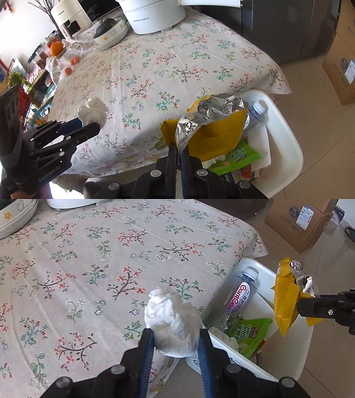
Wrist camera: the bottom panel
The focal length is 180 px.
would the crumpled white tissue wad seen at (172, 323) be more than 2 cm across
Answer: Yes
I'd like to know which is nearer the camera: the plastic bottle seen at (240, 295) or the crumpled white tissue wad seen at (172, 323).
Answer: The crumpled white tissue wad
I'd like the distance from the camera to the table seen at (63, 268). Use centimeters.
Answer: 25 cm
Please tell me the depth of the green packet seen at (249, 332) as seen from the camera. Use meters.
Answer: 0.39 m
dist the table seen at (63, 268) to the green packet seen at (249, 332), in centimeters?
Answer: 40 cm
